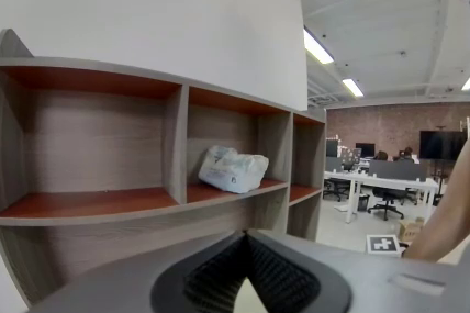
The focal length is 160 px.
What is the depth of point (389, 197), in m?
2.303
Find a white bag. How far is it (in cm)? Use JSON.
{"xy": [232, 168], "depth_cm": 35.7}
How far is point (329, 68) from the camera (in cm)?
288.0
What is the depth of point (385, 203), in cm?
241.7
